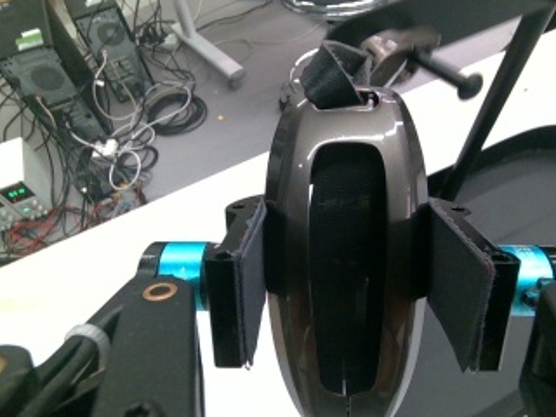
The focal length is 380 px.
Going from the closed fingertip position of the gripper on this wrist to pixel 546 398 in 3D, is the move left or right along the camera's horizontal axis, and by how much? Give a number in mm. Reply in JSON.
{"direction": "right", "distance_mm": 27}

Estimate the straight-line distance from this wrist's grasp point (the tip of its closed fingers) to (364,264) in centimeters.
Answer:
2.9

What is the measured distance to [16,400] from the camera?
0.051m

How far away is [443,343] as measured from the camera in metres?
0.237

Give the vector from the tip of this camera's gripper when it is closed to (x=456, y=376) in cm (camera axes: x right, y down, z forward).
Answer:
(9.2, 9.7, 11.3)

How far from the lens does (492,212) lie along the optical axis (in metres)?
0.288

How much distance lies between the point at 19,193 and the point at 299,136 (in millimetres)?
1323

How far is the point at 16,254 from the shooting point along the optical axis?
3.862 feet

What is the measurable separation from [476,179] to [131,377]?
1.052 feet

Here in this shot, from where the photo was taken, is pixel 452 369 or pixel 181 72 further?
pixel 181 72

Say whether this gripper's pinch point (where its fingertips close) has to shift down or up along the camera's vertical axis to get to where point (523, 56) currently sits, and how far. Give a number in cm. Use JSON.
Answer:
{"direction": "up", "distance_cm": 8.5}

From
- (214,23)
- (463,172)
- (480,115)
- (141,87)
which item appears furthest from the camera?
(214,23)

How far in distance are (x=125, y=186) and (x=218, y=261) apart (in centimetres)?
129.1

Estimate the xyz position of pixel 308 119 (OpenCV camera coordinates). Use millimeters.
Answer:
(7, -20, 85)

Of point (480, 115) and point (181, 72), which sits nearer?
point (480, 115)

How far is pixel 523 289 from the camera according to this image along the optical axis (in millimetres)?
71

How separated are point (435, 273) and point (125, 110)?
5.199 ft

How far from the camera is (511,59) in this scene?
0.186 metres

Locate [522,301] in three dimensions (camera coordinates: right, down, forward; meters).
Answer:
(0.049, 0.019, 0.072)

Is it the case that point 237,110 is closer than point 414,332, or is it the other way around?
point 414,332

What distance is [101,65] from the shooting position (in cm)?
138.0

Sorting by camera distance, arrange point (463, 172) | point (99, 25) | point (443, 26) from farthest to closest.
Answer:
point (99, 25), point (463, 172), point (443, 26)

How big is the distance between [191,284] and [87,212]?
1.296 m

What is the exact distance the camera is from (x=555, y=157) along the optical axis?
0.308 m

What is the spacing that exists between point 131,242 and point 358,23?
27.3cm

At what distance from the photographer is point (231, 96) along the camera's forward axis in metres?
1.481

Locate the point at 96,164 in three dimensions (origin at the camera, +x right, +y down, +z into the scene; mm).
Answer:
(-613, -150, 1328)
